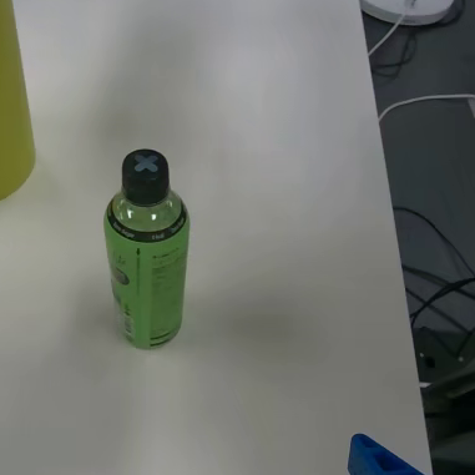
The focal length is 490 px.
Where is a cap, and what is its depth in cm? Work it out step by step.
Position in the image: (141, 176)
Endpoints: (145, 150), (145, 205)
Span in pixels = 205 - 150 = 55 px
Physical span: about 3.5 cm
Distance = focal length * physical span / span in pixels = 490 * 3.5 / 55 = 31.2 cm
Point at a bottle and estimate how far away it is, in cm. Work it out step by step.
Position in the image: (145, 231)
Endpoints: (108, 252), (187, 244)
Span in pixels = sqrt((187 - 108)^2 + (252 - 244)^2) = 79 px
Physical span: about 5.8 cm
Distance = focal length * physical span / span in pixels = 490 * 5.8 / 79 = 36.0 cm
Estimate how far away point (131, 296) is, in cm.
39.2
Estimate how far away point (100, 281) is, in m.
0.511
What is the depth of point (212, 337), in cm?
48.0
